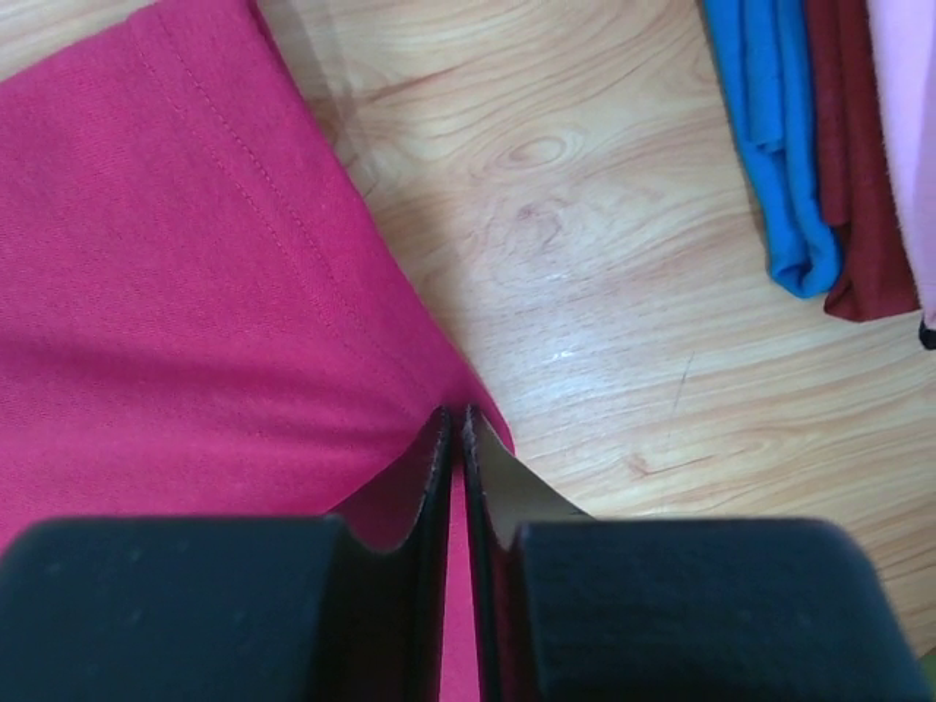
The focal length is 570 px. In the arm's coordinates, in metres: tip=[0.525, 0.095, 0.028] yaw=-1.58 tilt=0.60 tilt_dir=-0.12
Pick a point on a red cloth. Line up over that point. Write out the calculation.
Red cloth: pixel (875, 288)
Going straight down, the gripper lands at: (456, 420)
Gap right in the picture: about 0.097 m
Gap up in the picture: about 0.037 m
Picture right, in the arm's axes = (cos(yaw), sin(yaw)) = (cos(-1.58), sin(-1.58)) = (-0.009, -1.000)
Picture up, in the arm's axes = (-sin(yaw), cos(yaw)) = (1.000, -0.009)
Move = gap right * picture right + gap up * picture up = 0.097 * (-0.009, -1.000) + 0.037 * (1.000, -0.009) = (0.036, -0.097) m
New position = tip + move = (0.525, 0.095) + (0.036, -0.097) = (0.561, -0.002) m
Length of the move = sqrt(0.036^2 + (-0.097)^2) = 0.103 m
Lined up before moving (within 0.02 m)? 0.103 >= 0.02, so no
